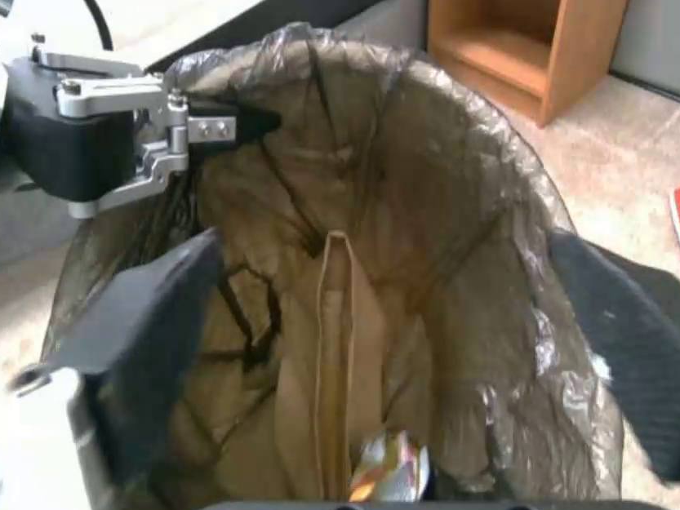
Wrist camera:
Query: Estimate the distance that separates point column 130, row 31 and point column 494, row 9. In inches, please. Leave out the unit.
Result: 43.7
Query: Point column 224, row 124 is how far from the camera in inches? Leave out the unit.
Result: 8.7
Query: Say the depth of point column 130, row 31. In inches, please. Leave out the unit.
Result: 28.6
